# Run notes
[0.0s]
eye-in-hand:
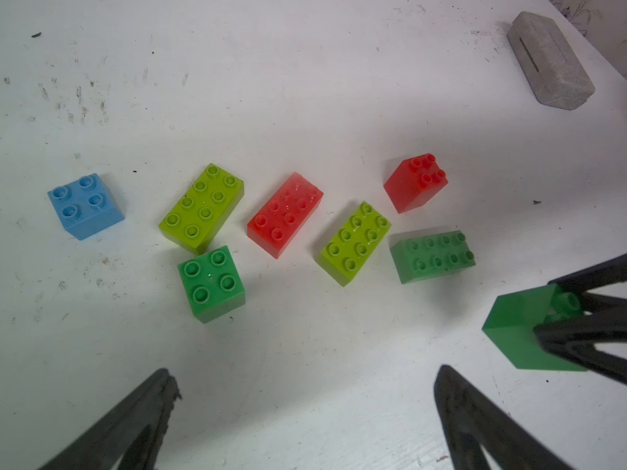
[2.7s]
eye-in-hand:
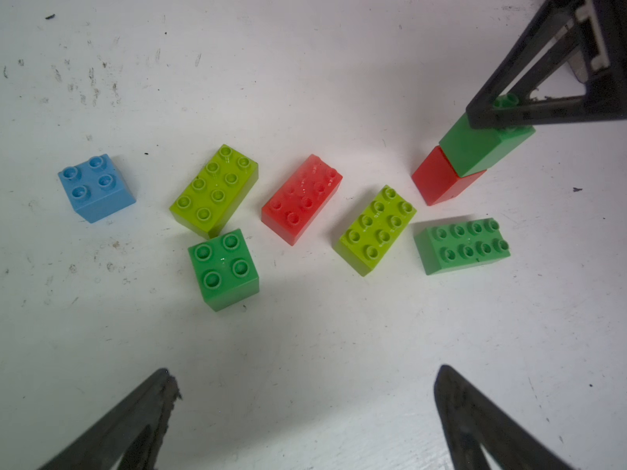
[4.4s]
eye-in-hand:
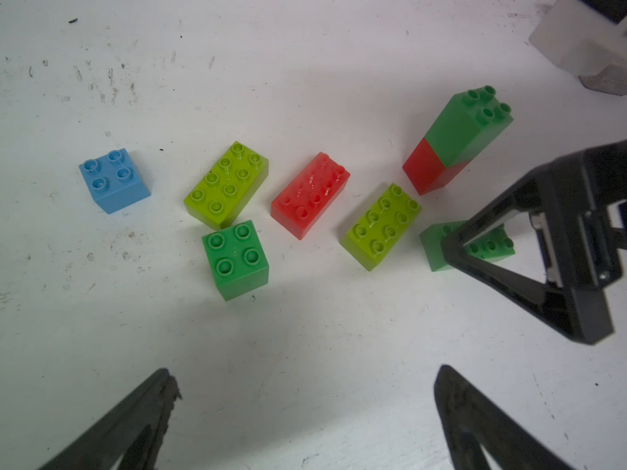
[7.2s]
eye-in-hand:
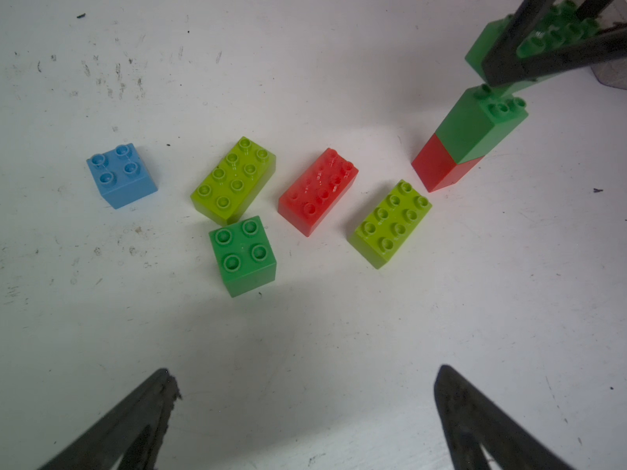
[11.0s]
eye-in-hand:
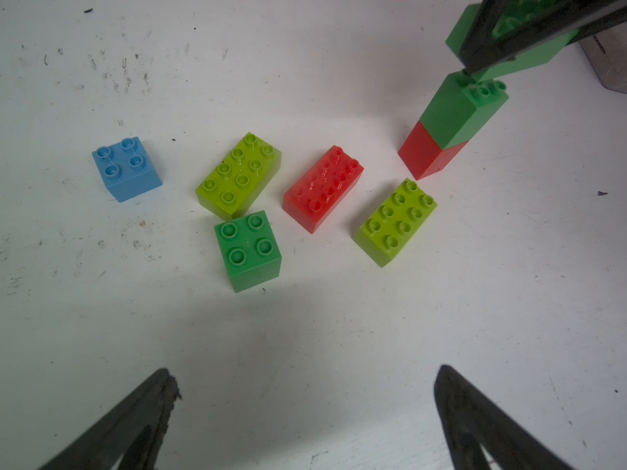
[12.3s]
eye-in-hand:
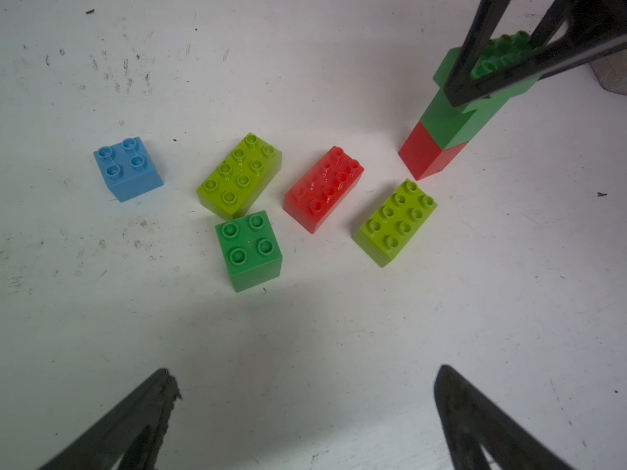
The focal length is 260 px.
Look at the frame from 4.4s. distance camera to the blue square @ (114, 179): 18.0 cm
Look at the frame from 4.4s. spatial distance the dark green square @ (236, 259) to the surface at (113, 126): 17.1 cm
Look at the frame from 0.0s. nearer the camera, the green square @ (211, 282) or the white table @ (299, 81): The green square
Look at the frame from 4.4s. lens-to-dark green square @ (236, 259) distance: 15.4 cm
